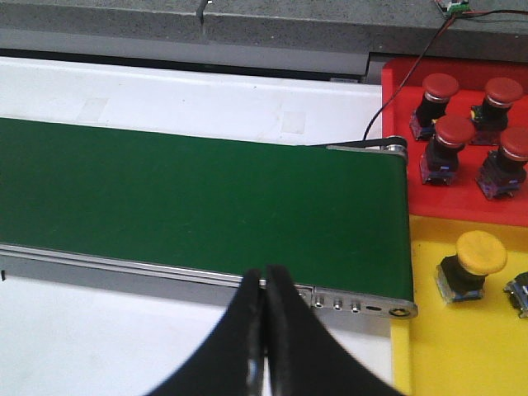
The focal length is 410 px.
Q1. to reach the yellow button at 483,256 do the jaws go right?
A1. yep

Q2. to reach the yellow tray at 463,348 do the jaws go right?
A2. yep

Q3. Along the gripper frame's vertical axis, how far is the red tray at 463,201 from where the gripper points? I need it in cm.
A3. down: 9.7 cm

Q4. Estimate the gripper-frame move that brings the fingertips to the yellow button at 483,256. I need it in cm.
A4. right: 16.9 cm; down: 9.1 cm; forward: 18.5 cm

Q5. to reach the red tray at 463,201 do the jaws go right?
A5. yep

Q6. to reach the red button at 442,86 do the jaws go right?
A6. yep

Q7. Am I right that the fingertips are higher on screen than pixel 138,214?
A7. nope

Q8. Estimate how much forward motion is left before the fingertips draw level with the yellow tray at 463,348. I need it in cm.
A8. around 18.5 cm

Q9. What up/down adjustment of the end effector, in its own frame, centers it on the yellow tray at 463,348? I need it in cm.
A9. down: 18.1 cm

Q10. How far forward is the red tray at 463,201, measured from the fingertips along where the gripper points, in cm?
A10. around 31.2 cm

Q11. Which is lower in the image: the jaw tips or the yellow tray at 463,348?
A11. the yellow tray at 463,348

